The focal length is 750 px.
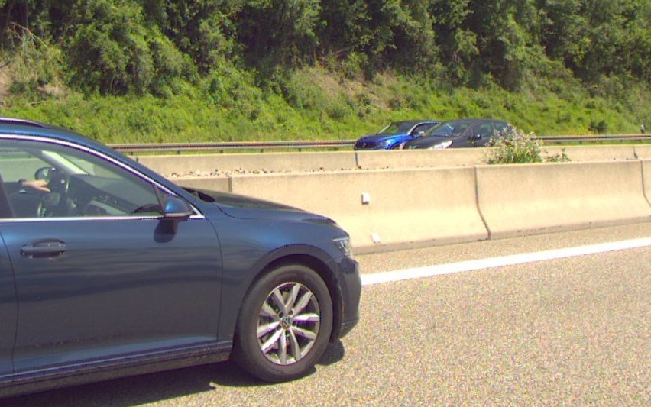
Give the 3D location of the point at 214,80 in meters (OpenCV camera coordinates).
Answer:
(-5.83, -6.19, 38.88)

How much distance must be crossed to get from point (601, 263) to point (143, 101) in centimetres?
2950

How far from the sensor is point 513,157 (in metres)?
11.9

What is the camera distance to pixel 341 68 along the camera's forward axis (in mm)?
47392

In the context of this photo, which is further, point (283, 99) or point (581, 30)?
point (581, 30)

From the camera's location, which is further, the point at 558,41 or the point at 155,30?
the point at 558,41

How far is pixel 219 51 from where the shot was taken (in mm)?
39742

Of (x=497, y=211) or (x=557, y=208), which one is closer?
(x=497, y=211)

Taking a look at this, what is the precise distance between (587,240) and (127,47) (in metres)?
29.8

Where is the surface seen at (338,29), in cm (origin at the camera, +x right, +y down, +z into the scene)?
(84, -1174, 5278)

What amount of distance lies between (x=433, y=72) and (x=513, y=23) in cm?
725

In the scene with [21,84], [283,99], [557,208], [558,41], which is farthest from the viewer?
[558,41]

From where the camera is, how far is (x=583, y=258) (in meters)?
8.20

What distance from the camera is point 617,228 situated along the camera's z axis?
394 inches

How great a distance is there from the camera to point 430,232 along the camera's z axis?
8.84m

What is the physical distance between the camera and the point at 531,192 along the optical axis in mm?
10227

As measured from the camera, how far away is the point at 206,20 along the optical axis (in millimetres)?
38806

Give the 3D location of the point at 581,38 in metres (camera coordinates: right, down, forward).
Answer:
(19.62, -12.52, 61.74)

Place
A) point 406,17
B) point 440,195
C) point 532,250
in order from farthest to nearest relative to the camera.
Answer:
point 406,17 → point 440,195 → point 532,250

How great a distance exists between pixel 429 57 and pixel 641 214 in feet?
136

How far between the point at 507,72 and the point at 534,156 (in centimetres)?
4533

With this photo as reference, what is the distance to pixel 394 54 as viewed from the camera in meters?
51.1

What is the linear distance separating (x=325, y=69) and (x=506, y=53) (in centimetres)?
1544
